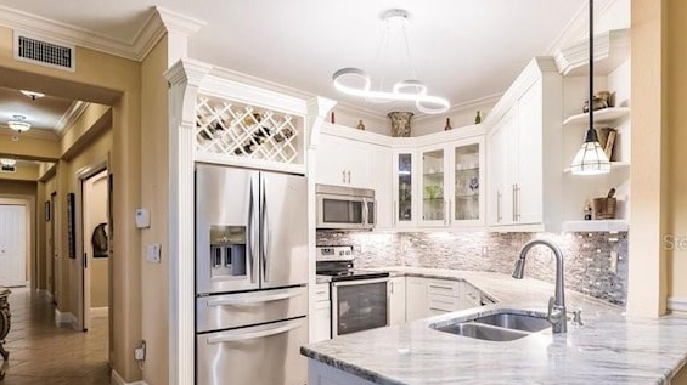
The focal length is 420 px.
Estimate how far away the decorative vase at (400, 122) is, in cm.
486.1
